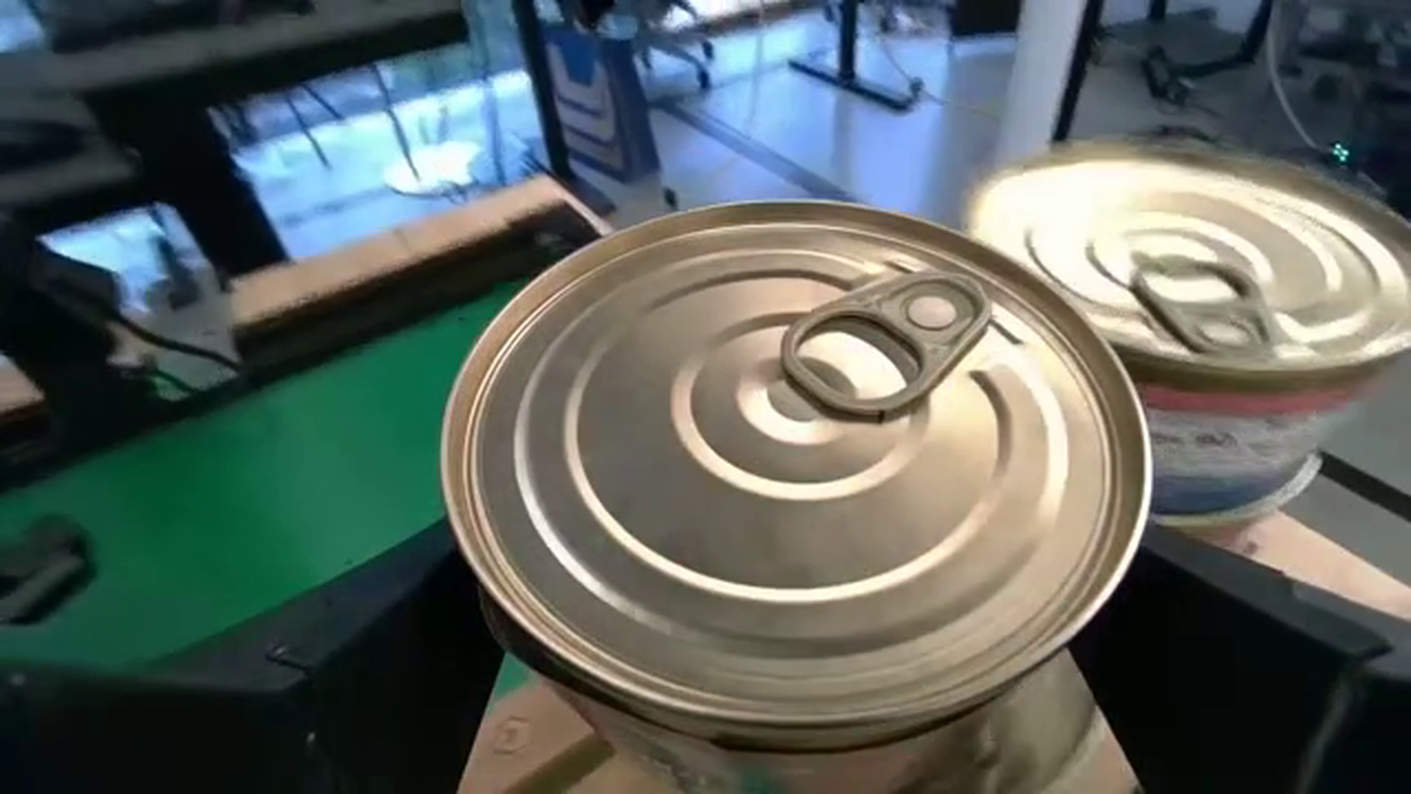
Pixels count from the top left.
the lid seen at (801,541) width estimate = 3.2 inches.
the lid seen at (801,541) camera distance = 3.0 inches.
